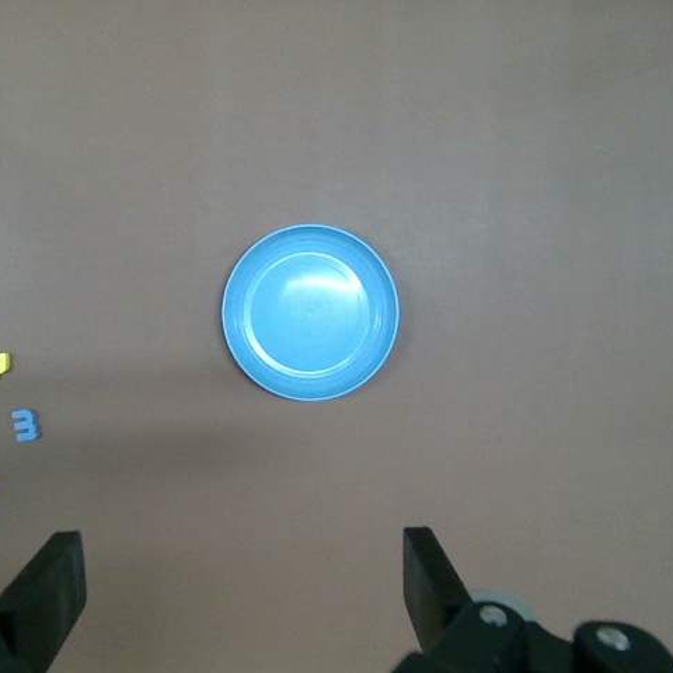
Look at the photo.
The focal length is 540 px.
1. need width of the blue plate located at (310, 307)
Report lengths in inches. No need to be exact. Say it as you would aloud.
eight inches
